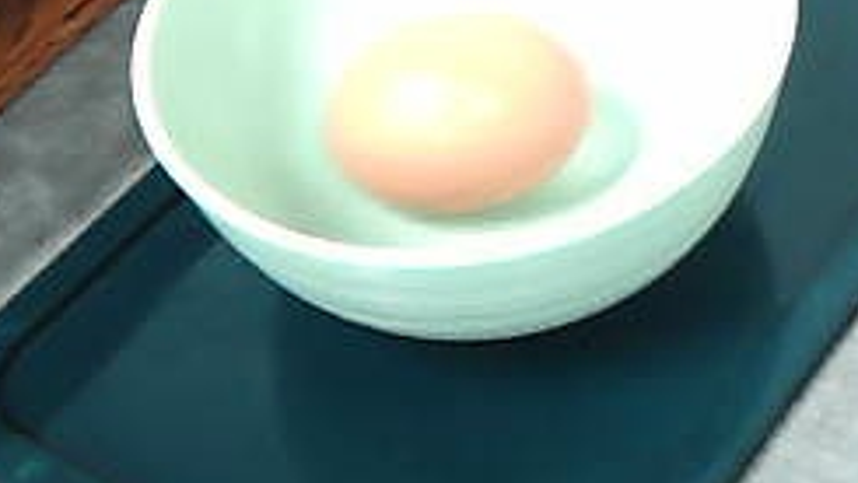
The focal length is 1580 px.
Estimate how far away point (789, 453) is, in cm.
32.8
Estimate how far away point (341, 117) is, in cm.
35.2
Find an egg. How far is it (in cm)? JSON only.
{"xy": [453, 110], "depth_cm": 33.9}
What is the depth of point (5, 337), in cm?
35.5
